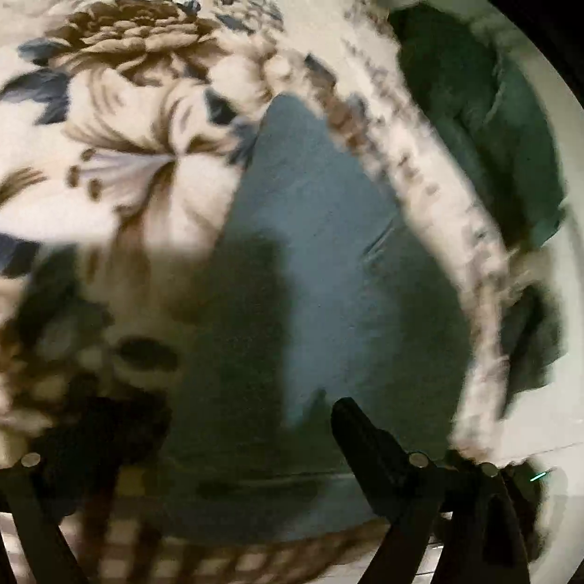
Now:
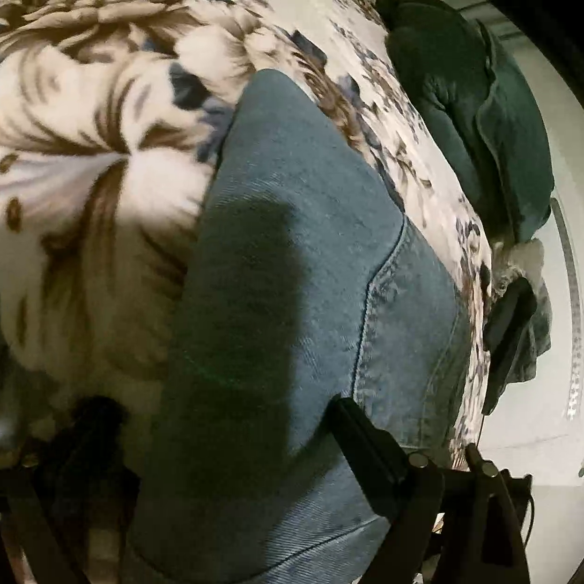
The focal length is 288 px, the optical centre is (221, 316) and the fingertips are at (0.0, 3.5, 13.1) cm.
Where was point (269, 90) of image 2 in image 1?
[284, 109]
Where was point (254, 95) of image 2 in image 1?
[272, 118]
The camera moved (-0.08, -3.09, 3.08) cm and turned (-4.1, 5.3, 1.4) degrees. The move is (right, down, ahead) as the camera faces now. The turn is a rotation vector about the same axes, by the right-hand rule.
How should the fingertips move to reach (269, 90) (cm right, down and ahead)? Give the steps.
In image 1: (284, 109)
Lens distortion: too large to triangulate
Estimated depth ≈ 11.9 cm
Right of the camera ≈ 2.7 cm
Down from the camera ≈ -12.3 cm
Offset = (right, down, depth) - fingertips = (2.7, -12.3, 11.9) - (0.0, 3.5, 13.1) = (2.7, -15.8, -1.2) cm
Would the fingertips close on that exact spot? no
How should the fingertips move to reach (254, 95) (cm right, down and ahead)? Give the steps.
In image 1: (272, 118)
Lens distortion: too large to triangulate
Estimated depth ≈ 12.0 cm
Right of the camera ≈ 1.8 cm
Down from the camera ≈ -11.8 cm
Offset = (right, down, depth) - fingertips = (1.8, -11.8, 12.0) - (0.0, 3.5, 13.1) = (1.8, -15.3, -1.1) cm
Would the fingertips close on that exact spot? no
